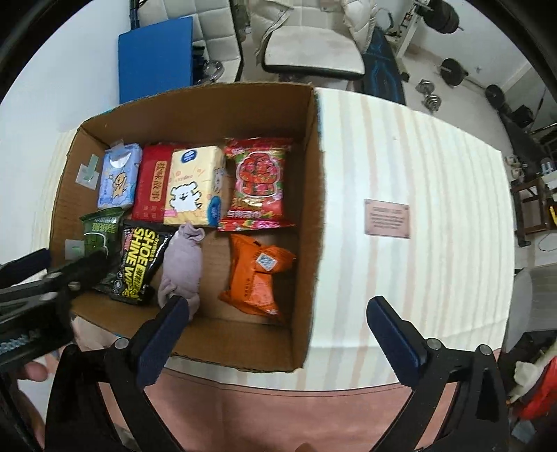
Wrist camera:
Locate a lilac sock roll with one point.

182,266

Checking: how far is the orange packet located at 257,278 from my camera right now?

Roughly 0.217 metres from the viewpoint.

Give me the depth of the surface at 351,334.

Roughly 0.253 metres.

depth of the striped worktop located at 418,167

I'd say 0.275 metres.

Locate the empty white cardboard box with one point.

I don't see an empty white cardboard box.

